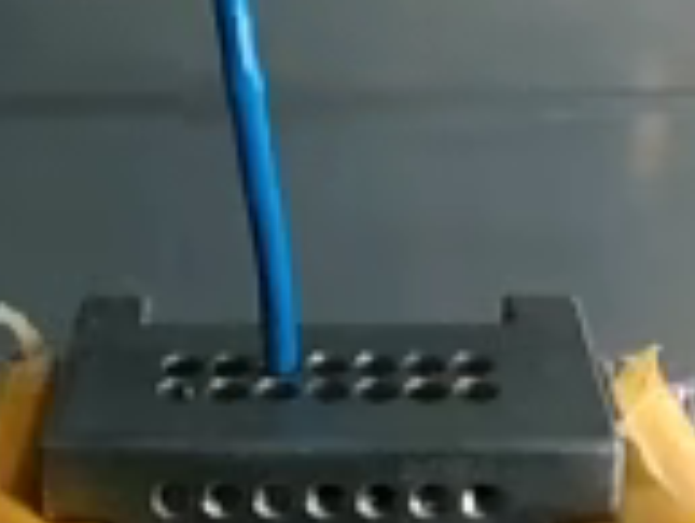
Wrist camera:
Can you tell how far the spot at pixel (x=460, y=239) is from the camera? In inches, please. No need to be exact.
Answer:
12
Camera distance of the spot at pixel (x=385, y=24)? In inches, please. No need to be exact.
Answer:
11
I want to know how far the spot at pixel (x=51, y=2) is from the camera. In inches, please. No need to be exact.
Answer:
12
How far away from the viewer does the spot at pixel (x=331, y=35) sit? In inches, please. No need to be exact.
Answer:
12
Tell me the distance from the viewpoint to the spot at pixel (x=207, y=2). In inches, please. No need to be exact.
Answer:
12
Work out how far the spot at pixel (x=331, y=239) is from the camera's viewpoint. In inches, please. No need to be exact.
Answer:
12
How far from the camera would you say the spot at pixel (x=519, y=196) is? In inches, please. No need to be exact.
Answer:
12
